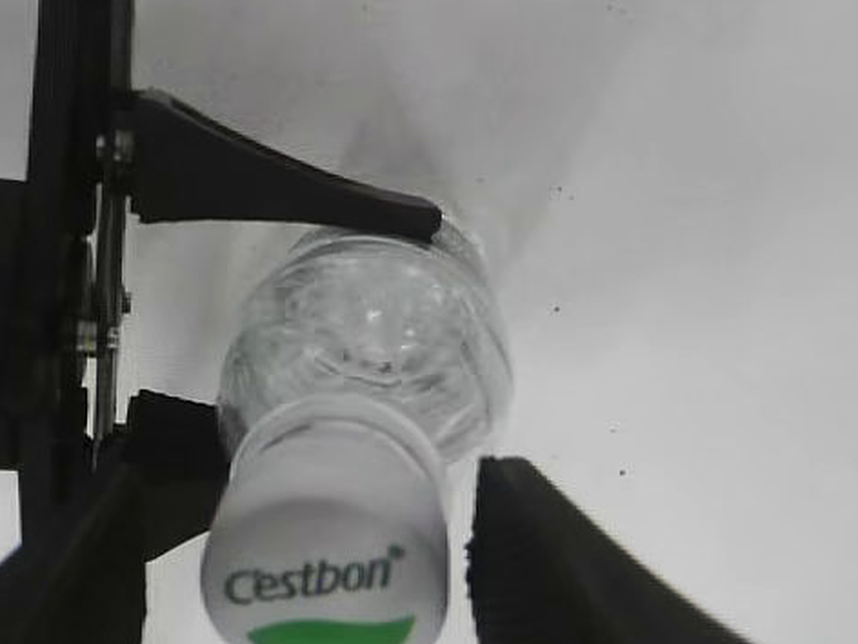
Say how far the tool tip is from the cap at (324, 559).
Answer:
approximately 14 mm
